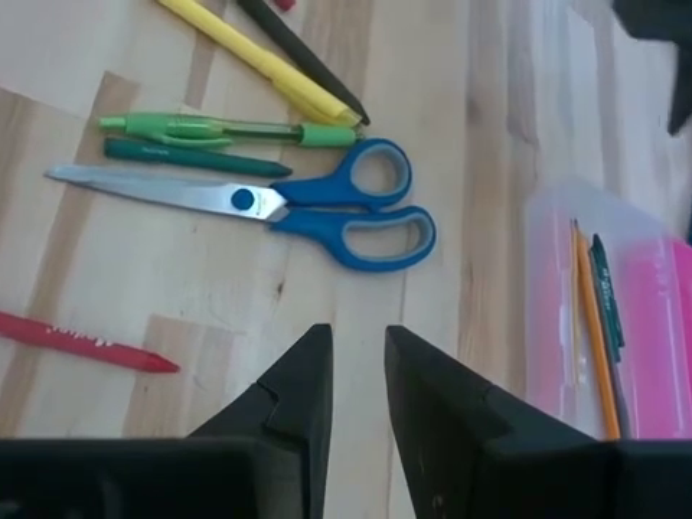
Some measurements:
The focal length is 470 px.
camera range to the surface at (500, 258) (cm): 32.4
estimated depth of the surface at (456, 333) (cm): 28.5
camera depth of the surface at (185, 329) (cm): 19.5
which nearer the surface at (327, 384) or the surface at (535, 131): surface at (327, 384)
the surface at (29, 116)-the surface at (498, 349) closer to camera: surface at (29, 116)
